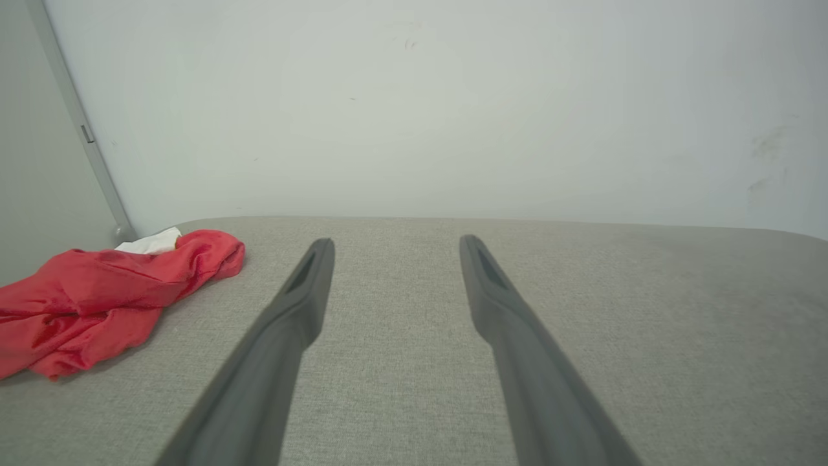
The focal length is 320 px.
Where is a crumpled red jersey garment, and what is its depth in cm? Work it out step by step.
Position in the image: (97, 291)
Edge pixels: (94, 252), (137, 346)
Apparent size = √((137 - 94)² + (346 - 252)²) = 103 px
Actual size ≈ 8.5 cm
Distance = focal length · actual size / apparent size = 320 · 8.5 / 103 = 26.4 cm
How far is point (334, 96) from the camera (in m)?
0.599
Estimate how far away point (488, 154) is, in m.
0.640
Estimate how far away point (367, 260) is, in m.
0.378
